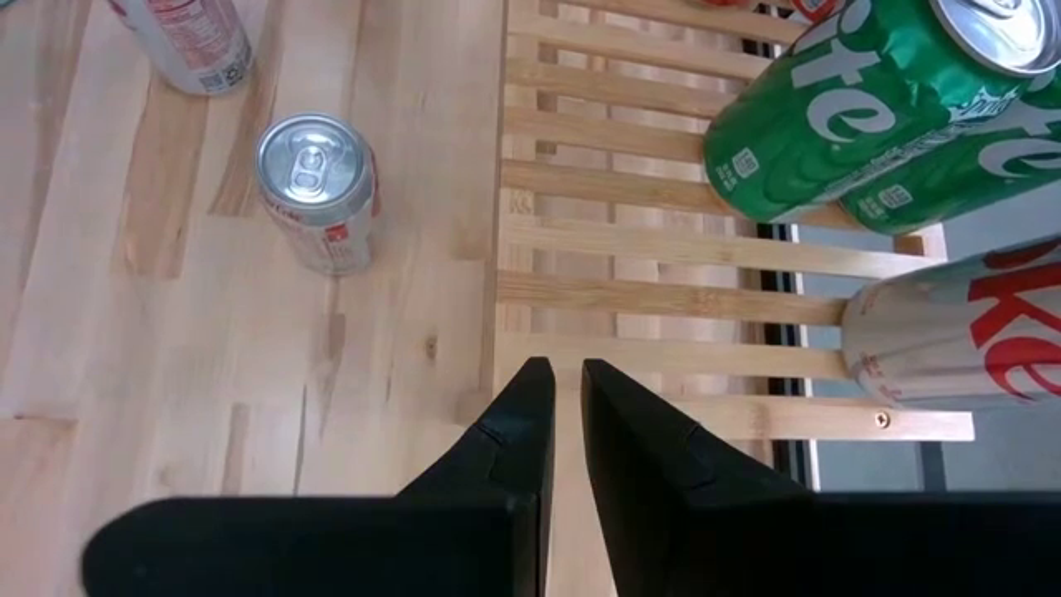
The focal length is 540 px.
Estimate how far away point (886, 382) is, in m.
0.24
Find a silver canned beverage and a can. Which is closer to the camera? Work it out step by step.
Silver canned beverage: at (189, 32), depth: about 32.3 cm
Can: at (315, 165), depth: about 27.7 cm
Depths: 27.7 < 32.3
Answer: can
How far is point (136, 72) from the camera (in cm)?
38.2
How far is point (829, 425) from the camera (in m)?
0.26
